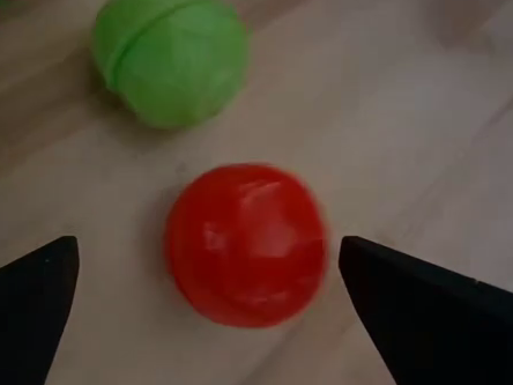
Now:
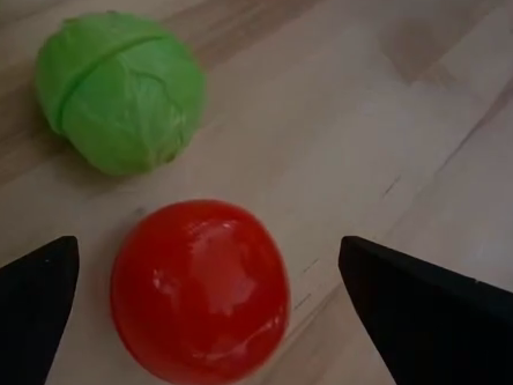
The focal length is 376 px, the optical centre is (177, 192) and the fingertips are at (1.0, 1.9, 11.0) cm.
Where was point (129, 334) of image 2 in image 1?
[182, 277]
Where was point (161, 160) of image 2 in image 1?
[207, 114]
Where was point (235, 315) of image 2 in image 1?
[276, 265]
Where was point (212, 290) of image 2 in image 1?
[256, 242]
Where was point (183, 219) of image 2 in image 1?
[230, 180]
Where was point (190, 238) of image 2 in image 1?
[236, 194]
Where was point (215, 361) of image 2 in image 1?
[257, 305]
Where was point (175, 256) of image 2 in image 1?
[223, 209]
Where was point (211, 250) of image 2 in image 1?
[257, 206]
